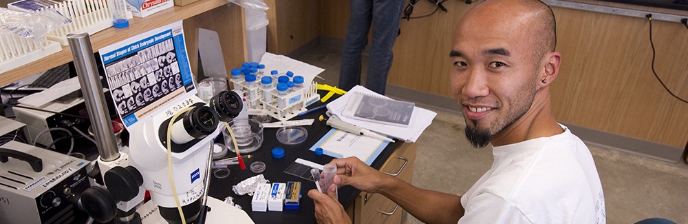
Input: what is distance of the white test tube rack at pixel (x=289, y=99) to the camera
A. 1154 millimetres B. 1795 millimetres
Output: B
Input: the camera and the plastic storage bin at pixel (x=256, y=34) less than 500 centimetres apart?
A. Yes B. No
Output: A
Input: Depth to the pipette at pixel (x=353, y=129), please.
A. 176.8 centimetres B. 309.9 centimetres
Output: A
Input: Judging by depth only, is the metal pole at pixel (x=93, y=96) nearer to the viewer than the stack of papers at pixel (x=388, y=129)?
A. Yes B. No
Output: A
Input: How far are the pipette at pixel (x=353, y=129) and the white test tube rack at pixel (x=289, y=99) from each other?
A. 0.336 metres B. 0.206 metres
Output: B
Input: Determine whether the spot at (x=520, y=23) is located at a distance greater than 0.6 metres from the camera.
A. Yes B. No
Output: A
